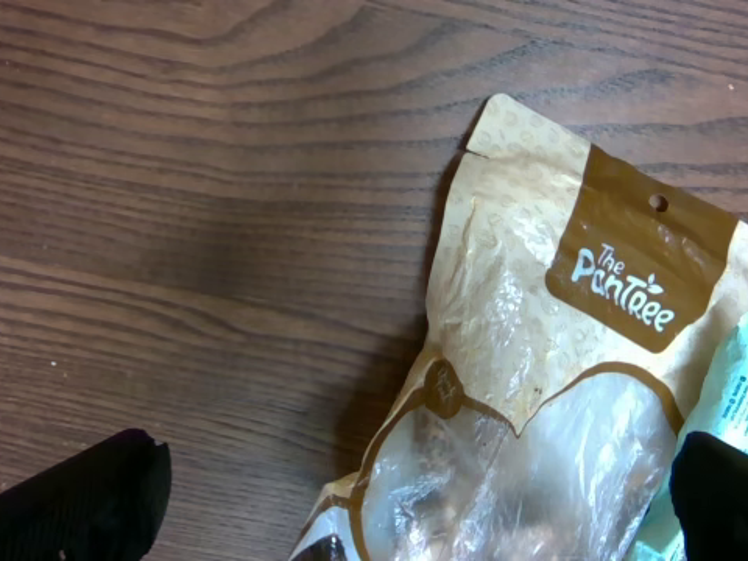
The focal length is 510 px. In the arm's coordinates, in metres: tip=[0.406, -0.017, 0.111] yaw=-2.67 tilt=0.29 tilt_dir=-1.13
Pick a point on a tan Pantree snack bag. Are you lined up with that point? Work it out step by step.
Tan Pantree snack bag: pixel (599, 275)
Spot straight below the gripper: (397, 316)
Gap right in the picture ~ 0.073 m
Gap up in the picture ~ 0.021 m
Picture right, in the arm's axes = (cos(yaw), sin(yaw)) = (cos(-2.67), sin(-2.67)) = (-0.891, -0.454)
Picture up, in the arm's axes = (-sin(yaw), cos(yaw)) = (0.454, -0.891)
Move = gap right * picture right + gap up * picture up = 0.073 * (-0.891, -0.454) + 0.021 * (0.454, -0.891) = (-0.056, -0.052) m
Target = tip + move = (0.406, -0.017) + (-0.056, -0.052) = (0.350, -0.069) m
Length of the move = sqrt((-0.056)**2 + (-0.052)**2) = 0.076 m
Lined up (within 0.02 m)? 0.076 >= 0.02, so no
